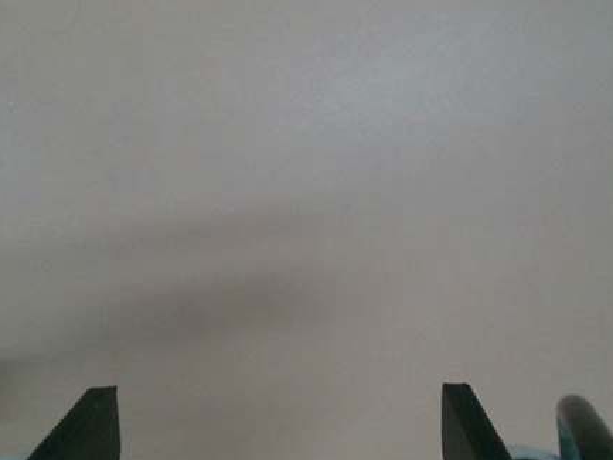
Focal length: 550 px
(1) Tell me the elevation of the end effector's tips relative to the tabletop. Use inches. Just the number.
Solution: 18.0
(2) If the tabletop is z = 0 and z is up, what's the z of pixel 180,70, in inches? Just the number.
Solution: 0.0
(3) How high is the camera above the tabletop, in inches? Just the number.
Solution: 24.1
